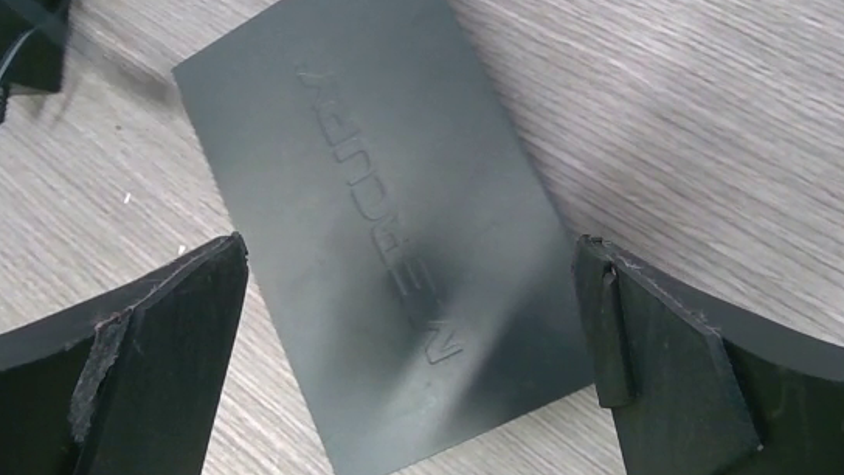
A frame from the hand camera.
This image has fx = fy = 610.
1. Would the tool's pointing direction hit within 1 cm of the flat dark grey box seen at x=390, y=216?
No
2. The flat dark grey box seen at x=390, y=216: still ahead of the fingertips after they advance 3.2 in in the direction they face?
No
